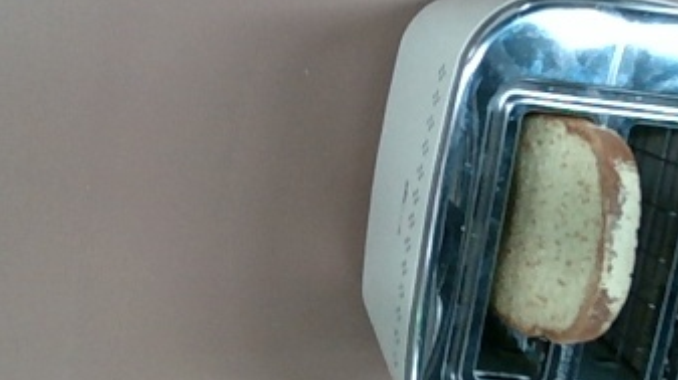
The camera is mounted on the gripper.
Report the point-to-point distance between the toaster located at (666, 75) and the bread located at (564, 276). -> 10.7 centimeters
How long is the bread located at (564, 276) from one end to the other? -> 10.2 centimeters
